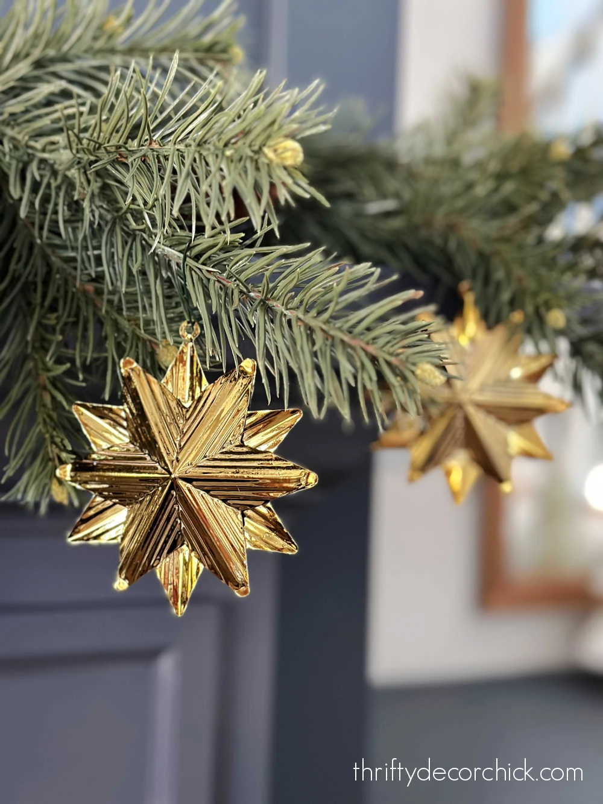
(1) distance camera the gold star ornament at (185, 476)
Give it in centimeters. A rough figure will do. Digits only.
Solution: 36
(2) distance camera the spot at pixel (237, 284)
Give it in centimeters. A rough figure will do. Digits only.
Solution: 34
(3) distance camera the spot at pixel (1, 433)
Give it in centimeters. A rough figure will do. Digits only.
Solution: 41
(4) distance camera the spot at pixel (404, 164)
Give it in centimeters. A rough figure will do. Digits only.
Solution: 52
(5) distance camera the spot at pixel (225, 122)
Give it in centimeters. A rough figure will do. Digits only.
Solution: 34
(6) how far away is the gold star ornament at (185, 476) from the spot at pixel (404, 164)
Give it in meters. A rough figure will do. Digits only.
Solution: 0.23
